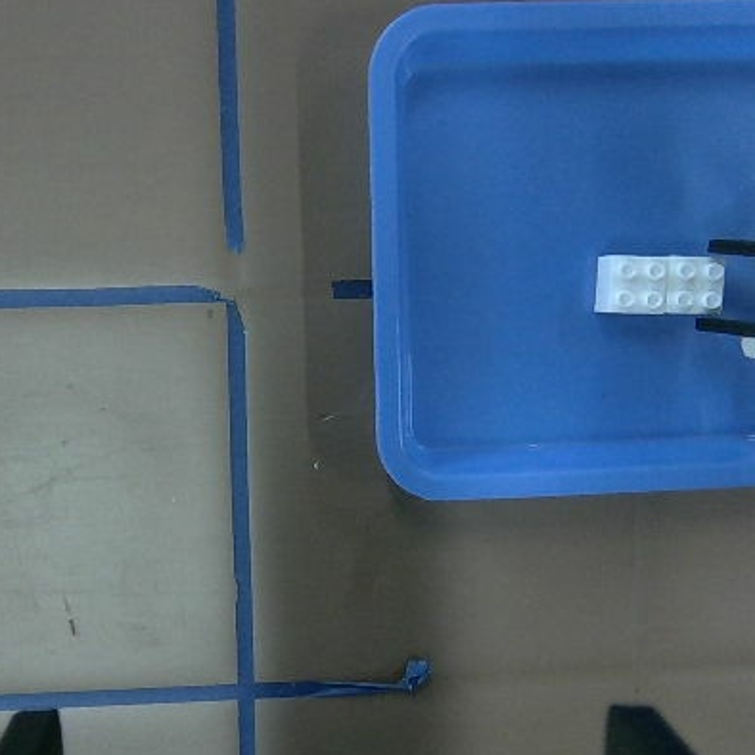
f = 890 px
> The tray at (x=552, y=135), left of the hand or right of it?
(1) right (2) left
1
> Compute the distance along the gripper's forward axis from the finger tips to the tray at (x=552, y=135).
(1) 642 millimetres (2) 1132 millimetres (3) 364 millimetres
3
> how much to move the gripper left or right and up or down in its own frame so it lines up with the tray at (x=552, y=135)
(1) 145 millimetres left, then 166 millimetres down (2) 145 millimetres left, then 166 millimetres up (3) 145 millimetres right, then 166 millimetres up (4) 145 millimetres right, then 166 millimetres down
3
